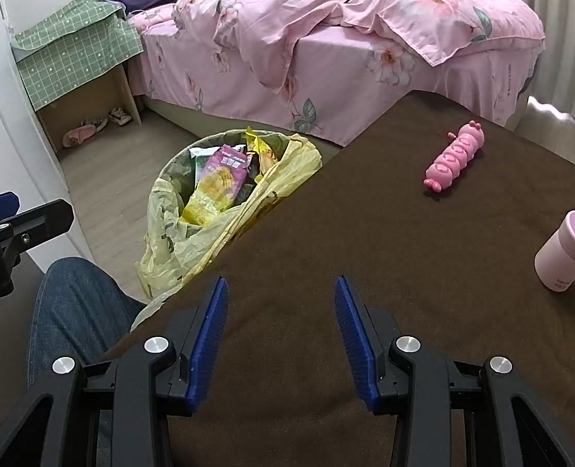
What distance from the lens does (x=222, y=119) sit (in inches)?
44.58

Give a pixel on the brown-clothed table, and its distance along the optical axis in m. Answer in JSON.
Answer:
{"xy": [384, 245], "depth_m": 0.289}

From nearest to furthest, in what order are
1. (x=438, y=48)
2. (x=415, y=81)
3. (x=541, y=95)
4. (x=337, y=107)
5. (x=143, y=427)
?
1. (x=143, y=427)
2. (x=438, y=48)
3. (x=415, y=81)
4. (x=337, y=107)
5. (x=541, y=95)

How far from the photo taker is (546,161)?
0.358 m

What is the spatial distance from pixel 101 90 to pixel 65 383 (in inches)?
84.45

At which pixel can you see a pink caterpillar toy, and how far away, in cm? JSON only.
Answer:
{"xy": [454, 162], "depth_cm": 32.8}

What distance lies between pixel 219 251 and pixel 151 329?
0.103 meters

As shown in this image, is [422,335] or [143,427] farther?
[422,335]

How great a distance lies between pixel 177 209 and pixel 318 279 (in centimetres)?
22.1

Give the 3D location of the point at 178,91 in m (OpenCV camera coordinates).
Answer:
(-0.492, -0.633, 1.283)

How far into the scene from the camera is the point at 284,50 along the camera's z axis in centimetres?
66.4

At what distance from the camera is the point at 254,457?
17.8 cm

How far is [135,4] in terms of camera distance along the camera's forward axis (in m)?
1.398

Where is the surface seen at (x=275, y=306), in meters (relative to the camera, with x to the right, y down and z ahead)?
(-0.009, 0.059, 0.255)

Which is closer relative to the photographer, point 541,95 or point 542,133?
point 542,133

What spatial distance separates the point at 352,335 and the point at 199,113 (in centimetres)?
134.0

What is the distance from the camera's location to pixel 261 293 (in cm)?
26.3

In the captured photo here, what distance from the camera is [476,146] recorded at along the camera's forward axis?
355 mm

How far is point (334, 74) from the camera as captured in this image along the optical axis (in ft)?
2.077

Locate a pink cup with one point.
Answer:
[568,250]
